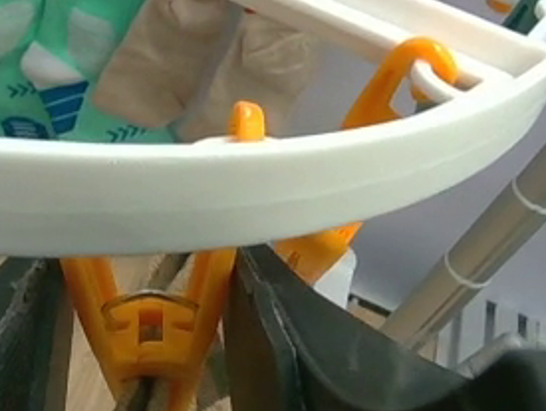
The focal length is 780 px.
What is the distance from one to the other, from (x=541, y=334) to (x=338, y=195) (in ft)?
2.199

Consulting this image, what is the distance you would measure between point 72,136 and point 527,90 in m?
0.543

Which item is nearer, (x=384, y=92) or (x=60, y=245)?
(x=60, y=245)

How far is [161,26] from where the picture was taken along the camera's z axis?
52.6 cm

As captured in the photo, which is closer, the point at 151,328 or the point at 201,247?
the point at 201,247

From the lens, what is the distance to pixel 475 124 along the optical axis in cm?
12.3

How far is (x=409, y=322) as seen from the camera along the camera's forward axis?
41.2 centimetres

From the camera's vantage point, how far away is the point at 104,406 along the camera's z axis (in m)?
0.550

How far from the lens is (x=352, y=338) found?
0.093 meters

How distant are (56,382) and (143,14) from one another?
1.462 ft

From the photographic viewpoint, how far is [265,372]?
91 mm

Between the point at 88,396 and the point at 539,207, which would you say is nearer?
the point at 539,207

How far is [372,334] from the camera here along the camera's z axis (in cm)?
9.5

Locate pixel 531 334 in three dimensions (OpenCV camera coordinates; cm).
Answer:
(22.3, 11.1, 72.7)

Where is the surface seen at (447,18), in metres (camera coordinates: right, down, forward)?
(0.032, -0.035, 0.149)

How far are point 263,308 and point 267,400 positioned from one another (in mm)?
14

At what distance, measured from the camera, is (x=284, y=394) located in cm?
7.9

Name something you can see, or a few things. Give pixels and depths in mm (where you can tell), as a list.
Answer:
- hanger (24, 193)
- orange peg (147, 332): 129 mm
